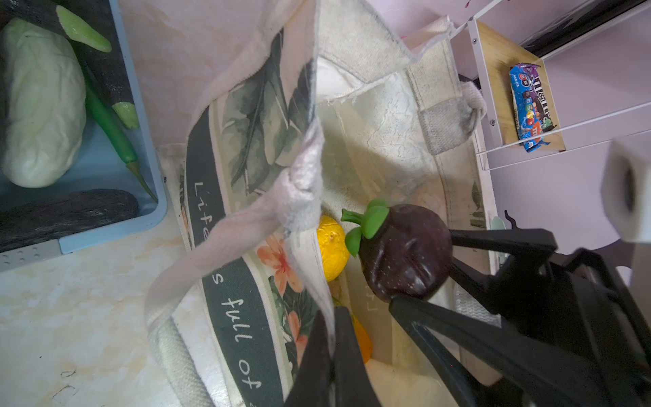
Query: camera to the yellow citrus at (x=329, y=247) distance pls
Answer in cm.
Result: 24.2
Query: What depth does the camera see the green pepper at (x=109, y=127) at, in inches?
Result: 9.0
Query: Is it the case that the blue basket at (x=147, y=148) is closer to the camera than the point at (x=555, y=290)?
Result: No.
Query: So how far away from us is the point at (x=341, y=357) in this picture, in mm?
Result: 68
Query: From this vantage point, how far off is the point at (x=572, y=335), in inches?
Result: 4.1
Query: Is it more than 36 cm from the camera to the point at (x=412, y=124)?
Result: No.
